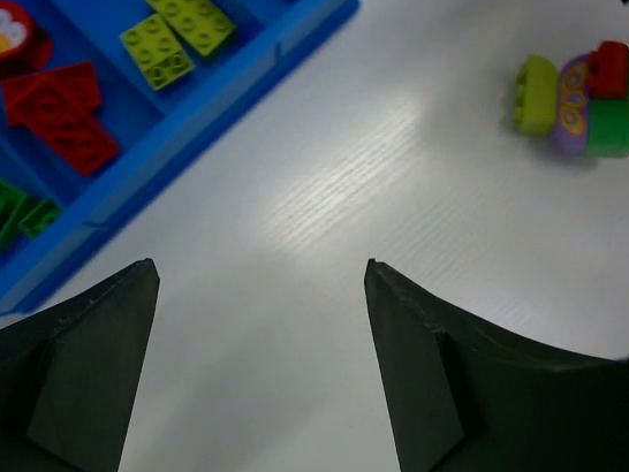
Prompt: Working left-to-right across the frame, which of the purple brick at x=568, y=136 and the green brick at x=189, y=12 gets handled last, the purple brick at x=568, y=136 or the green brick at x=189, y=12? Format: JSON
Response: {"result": "the purple brick"}

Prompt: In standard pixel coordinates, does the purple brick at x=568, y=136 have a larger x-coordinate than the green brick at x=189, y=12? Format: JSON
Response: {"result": "yes"}

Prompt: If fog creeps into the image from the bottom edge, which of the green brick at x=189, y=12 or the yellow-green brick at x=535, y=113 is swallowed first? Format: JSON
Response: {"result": "the yellow-green brick"}

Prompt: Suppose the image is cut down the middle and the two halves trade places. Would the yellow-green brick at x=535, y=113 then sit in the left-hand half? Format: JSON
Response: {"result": "yes"}

